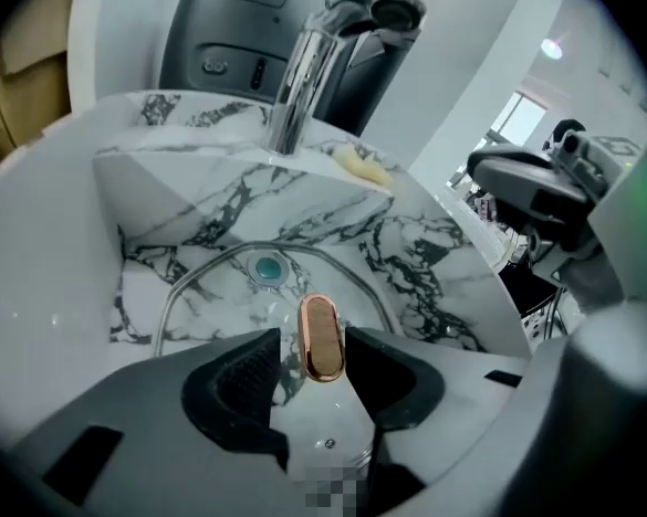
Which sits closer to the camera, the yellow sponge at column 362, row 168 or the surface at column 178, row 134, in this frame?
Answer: That's the surface at column 178, row 134.
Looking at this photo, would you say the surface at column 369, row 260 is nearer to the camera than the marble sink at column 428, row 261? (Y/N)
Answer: N.
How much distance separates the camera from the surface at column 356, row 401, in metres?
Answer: The camera is 0.170 m from the surface at column 356, row 401.
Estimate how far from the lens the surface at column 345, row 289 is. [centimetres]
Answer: Around 27.1 cm.
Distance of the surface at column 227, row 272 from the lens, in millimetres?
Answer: I'd estimate 201 mm.
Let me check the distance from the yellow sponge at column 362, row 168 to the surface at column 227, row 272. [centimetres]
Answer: roughly 25.4 cm
